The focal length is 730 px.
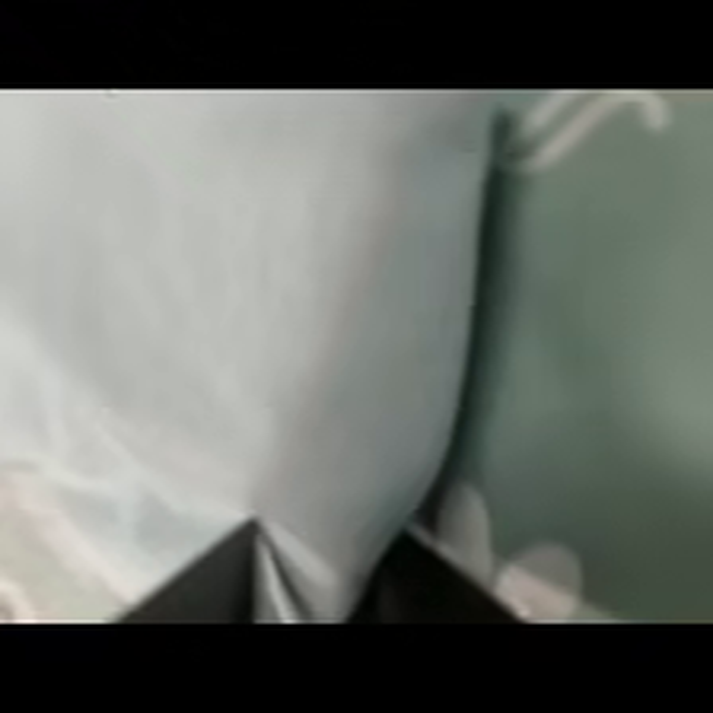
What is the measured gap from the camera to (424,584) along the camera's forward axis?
0.144 meters

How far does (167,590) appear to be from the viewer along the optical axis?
0.144 metres

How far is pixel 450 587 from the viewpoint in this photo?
5.61 inches
